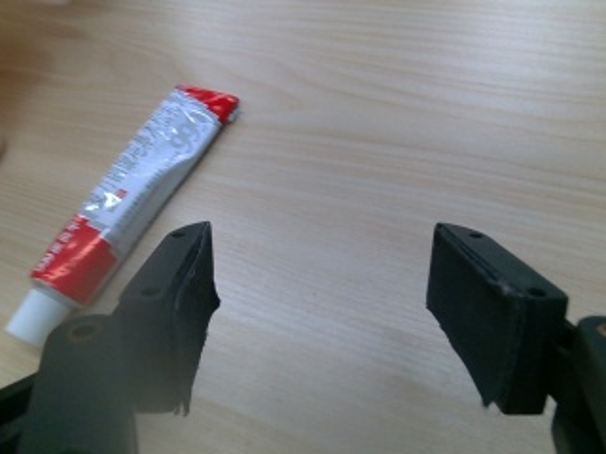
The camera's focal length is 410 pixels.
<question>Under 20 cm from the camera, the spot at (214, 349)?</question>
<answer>yes</answer>
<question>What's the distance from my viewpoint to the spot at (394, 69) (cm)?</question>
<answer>approx. 20.2 cm</answer>
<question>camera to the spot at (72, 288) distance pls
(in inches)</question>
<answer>approx. 5.6 in</answer>
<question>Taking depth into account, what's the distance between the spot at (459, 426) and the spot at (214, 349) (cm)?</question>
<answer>approx. 8.2 cm</answer>
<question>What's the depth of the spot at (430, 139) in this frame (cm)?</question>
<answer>approx. 18.1 cm</answer>
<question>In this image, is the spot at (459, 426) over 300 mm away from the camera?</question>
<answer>no</answer>
